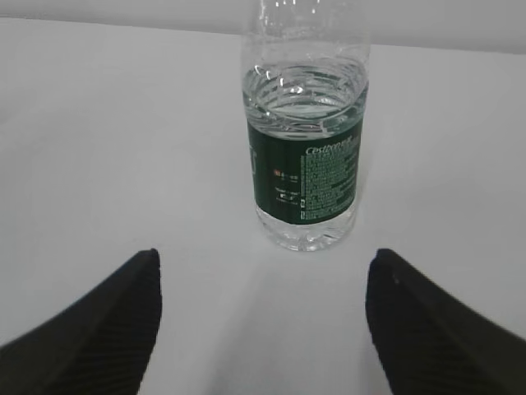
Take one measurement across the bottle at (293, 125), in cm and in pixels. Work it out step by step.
Physical size: about 5.6 cm
Edges: (248, 125), (362, 125)
Apparent size = 362 - 248 = 114 px
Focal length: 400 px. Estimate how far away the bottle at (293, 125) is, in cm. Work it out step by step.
Distance = focal length * physical size / apparent size = 400 * 5.6 / 114 = 19.6 cm
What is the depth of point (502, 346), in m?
0.07
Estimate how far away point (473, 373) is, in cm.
6.7
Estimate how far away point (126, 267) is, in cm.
10.5
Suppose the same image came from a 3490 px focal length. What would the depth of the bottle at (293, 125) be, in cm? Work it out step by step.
Distance = focal length * physical size / apparent size = 3490 * 5.6 / 114 = 171.4 cm
